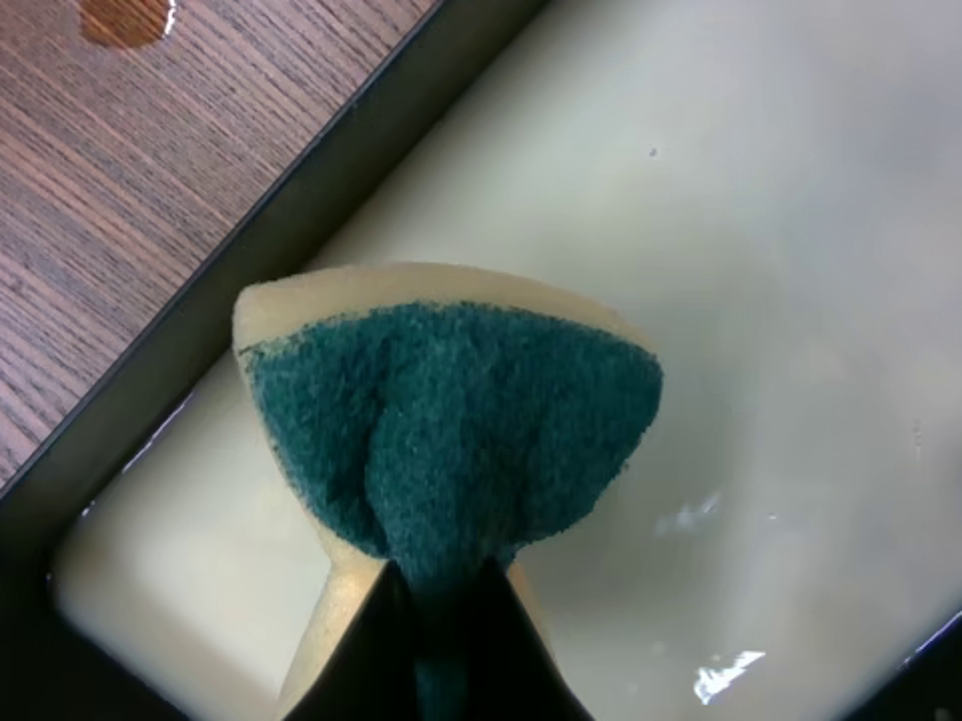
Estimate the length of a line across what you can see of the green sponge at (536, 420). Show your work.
Physical size ≈ 5.1 cm
Edge pixels: (336, 535), (651, 355)
Size in the image = √((651 - 336)² + (535 - 355)²) = 363 px
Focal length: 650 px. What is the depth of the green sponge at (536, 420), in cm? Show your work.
Depth = focal length × physical size / size in the image = 650 × 5.1 / 363 = 9.1 cm
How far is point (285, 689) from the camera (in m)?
0.159
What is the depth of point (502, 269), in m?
0.144
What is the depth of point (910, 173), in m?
0.142
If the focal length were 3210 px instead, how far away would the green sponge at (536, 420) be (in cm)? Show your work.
Depth = focal length × physical size / size in the image = 3210 × 5.1 / 363 = 45.1 cm
